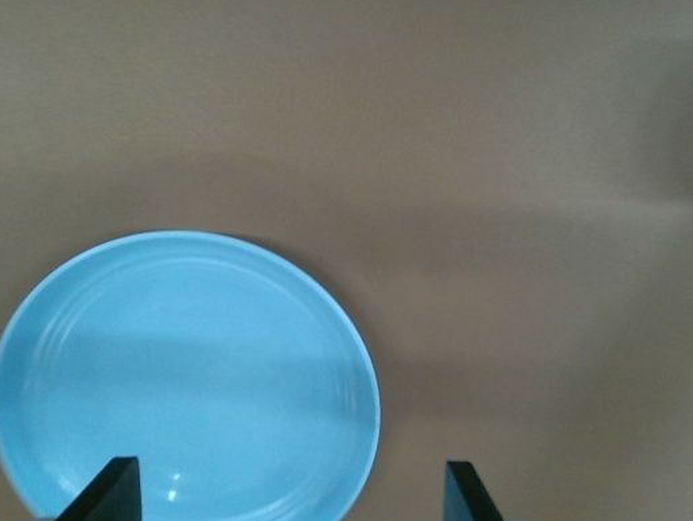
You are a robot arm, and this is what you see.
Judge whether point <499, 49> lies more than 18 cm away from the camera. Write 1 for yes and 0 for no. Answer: 1
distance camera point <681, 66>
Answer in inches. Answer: 10.7 in
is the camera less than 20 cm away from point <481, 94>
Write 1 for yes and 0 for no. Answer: 0
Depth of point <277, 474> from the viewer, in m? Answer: 0.292 m
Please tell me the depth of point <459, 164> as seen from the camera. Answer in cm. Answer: 27.3 cm
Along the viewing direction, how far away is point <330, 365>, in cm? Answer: 27.7 cm
